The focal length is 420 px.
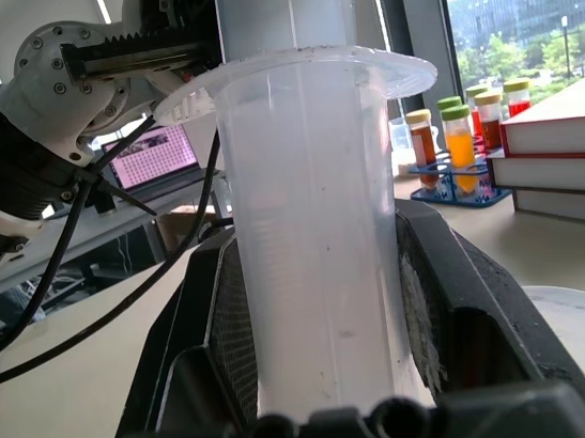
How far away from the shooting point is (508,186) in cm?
43.6

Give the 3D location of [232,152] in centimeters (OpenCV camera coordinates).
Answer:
(-1.2, -1.3, 8.2)

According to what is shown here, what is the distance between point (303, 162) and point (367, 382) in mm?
44

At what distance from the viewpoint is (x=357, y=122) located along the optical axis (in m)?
0.076

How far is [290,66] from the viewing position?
74 millimetres

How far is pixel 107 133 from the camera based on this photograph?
0.212 metres

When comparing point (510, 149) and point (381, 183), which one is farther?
point (510, 149)

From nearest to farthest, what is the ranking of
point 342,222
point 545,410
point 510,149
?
point 545,410 < point 342,222 < point 510,149

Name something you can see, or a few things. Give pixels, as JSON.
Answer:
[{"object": "clear barrel", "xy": [310, 232]}]

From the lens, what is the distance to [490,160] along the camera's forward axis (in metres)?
0.432

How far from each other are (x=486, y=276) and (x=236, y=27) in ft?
0.212

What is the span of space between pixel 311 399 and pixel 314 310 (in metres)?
0.018

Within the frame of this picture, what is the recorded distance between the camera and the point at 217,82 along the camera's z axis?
0.263ft

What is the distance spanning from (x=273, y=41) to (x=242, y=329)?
0.056 meters

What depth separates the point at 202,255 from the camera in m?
0.085

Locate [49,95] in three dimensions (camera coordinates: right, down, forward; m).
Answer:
(-0.110, -0.056, 0.186)

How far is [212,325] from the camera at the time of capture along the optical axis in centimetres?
6.6
